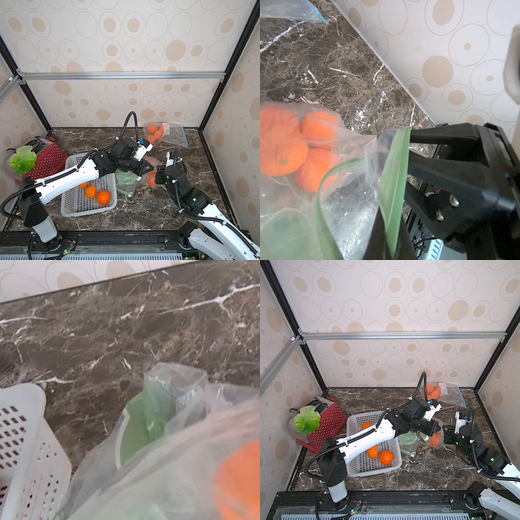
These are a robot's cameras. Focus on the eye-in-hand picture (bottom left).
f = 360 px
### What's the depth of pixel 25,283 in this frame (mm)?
I'd estimate 812 millimetres.

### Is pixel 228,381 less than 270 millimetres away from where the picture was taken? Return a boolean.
False

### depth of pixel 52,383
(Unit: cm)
Approximately 59 centimetres.

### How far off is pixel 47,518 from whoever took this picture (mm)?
It's 399 millimetres away.

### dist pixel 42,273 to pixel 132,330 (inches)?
I get 12 inches.

